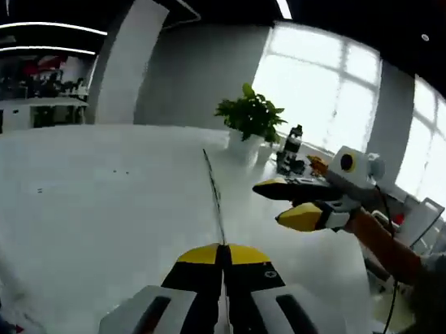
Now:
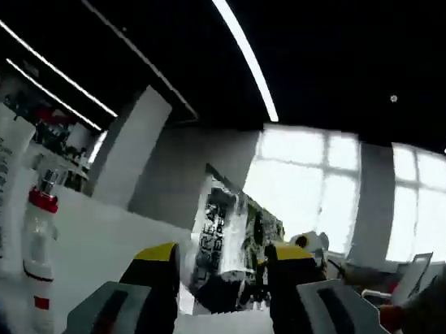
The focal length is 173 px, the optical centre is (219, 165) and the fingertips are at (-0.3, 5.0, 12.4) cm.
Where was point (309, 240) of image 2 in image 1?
[355, 162]
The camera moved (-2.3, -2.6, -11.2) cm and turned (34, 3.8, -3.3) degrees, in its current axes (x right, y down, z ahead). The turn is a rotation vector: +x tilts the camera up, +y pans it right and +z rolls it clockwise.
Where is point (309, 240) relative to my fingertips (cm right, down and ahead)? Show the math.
In image 1: (355, 162)
Lens distortion: too large to triangulate
Estimated depth ≈ 26.6 cm
Right of the camera ≈ 16.5 cm
Down from the camera ≈ 13.8 cm
From the fingertips = (right, down, depth) - fingertips = (16.5, 13.8, 26.6) - (-0.3, 5.0, 12.4) = (16.8, 8.8, 14.2) cm
Between the fingers? no
